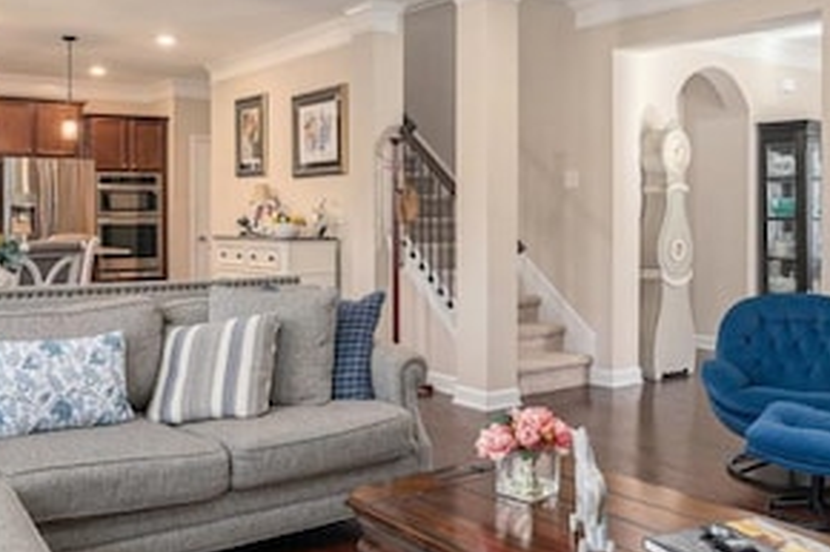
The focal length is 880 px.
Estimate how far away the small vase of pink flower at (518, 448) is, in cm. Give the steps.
Edges: (475, 445), (571, 445)
Actual span ≈ 25.6 cm
Apparent span = 571 − 475 = 96 px
Depth = focal length × actual span ÷ apparent span = 880 × 25.6 ÷ 96 = 234.7 cm
